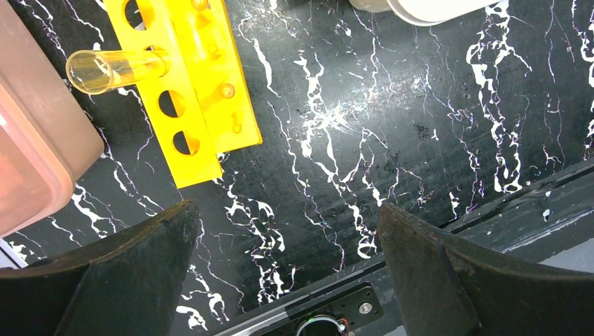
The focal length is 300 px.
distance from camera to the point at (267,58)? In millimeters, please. approximately 311 mm
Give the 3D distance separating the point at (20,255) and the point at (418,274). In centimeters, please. approximately 43.7 cm
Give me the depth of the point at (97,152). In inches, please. approximately 11.5 in
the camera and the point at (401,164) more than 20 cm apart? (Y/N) Y
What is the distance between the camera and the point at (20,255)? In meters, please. approximately 0.346 m
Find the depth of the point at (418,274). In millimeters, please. approximately 103 mm
